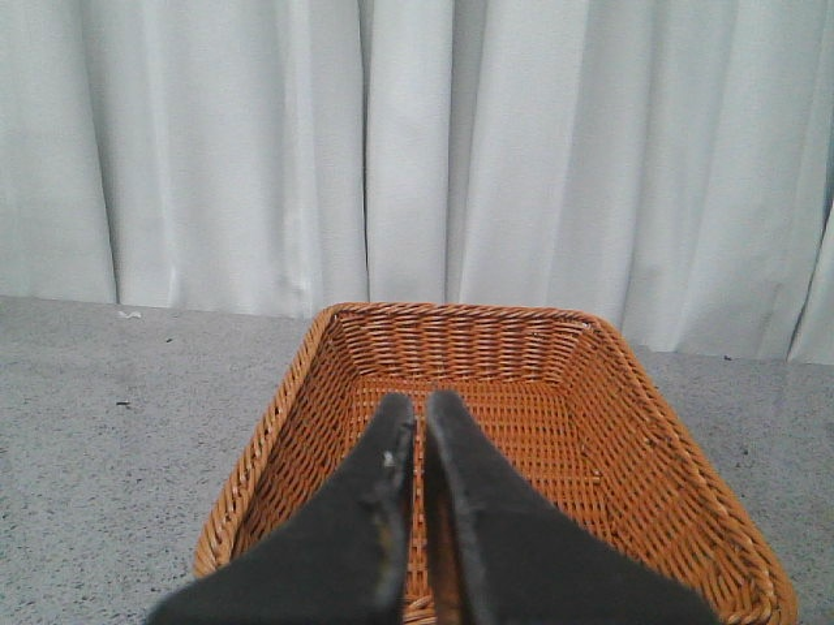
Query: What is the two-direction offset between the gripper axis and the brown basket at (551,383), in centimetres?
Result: 11.8 cm to the right and 19.4 cm down
